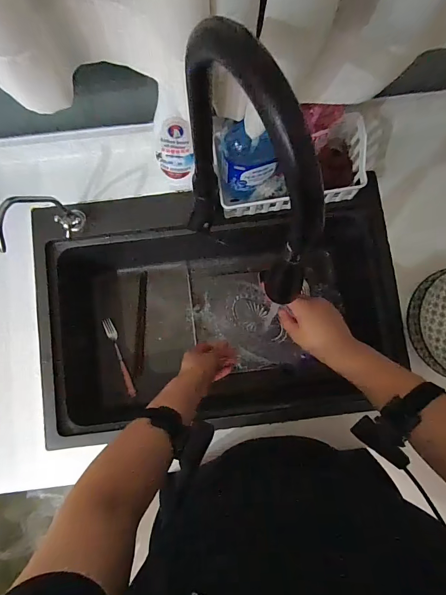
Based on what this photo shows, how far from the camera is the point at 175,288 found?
0.84 m

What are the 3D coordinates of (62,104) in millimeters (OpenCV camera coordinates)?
(-205, -244, 445)

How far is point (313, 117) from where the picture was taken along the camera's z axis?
53.8 centimetres

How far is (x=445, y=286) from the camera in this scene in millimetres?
622

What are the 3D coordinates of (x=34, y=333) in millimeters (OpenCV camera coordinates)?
(-357, 70, 638)

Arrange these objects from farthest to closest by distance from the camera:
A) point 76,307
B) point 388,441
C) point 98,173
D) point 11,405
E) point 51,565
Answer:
point 76,307 → point 98,173 → point 11,405 → point 388,441 → point 51,565

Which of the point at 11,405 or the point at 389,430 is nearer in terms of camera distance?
the point at 389,430

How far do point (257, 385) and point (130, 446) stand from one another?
1.086 feet

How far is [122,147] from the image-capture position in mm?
670

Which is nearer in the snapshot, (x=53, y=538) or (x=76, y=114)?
(x=53, y=538)

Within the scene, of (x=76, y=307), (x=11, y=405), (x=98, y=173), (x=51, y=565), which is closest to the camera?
(x=51, y=565)

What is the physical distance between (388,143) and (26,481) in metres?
0.93

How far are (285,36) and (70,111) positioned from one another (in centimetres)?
57.2

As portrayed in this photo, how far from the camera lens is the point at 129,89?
747mm

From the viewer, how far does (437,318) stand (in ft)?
2.04

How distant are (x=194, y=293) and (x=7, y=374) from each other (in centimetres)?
42.3

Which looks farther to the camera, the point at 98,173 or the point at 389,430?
the point at 98,173

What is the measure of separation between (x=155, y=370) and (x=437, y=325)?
1.951ft

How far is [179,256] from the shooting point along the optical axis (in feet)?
2.79

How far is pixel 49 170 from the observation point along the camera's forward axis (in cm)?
69.7

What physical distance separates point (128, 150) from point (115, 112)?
16.9 centimetres

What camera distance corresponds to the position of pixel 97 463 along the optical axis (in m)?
0.38

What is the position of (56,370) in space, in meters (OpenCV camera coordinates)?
(-0.318, 0.141, 0.640)
